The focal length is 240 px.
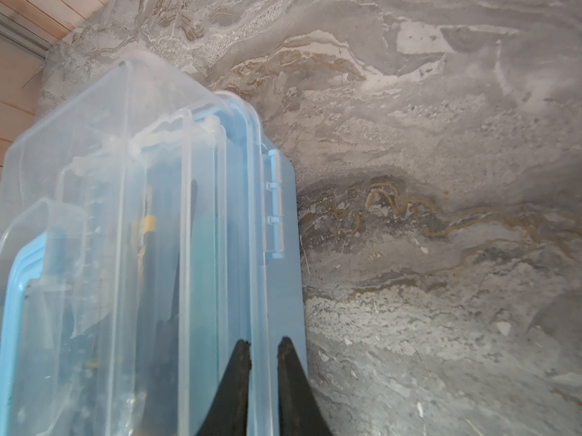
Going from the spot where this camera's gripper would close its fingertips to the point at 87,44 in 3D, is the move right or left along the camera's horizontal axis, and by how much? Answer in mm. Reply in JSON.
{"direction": "left", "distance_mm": 341}

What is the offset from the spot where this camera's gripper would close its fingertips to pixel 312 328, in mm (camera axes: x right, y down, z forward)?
(27, 22, 76)

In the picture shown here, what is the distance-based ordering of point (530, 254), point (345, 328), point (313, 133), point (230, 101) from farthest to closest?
1. point (313, 133)
2. point (345, 328)
3. point (530, 254)
4. point (230, 101)

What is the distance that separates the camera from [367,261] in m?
0.163

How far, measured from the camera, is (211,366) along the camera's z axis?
0.090 metres

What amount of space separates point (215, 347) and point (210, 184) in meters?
0.062

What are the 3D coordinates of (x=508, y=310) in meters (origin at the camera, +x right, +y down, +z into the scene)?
(0.106, 0.043, 0.136)

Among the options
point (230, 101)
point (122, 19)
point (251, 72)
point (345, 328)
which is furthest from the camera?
point (122, 19)

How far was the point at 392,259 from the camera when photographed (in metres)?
0.158

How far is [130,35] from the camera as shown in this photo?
1.042ft

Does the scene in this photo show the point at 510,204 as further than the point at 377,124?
No

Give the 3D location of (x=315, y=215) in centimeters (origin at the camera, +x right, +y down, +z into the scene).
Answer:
(1.6, -0.2, 17.9)

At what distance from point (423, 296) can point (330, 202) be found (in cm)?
7.5

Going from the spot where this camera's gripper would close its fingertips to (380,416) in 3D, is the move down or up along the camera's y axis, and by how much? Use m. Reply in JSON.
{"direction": "down", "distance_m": 0.058}

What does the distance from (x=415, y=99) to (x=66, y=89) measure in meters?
0.558

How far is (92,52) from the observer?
36.2 cm

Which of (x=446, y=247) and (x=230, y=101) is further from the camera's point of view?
(x=446, y=247)

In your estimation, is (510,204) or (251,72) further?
(251,72)

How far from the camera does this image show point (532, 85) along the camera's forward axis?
143 millimetres

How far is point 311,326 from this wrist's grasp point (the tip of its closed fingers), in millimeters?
83

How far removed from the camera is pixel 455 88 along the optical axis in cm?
15.6

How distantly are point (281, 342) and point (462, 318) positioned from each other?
0.353 feet

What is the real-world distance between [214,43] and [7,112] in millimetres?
577

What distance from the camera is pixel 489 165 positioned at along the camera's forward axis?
0.146 m

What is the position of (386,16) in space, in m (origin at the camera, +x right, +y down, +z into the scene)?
(0.065, -0.131, 0.177)

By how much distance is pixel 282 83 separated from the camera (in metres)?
0.205

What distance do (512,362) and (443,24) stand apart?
0.180 metres
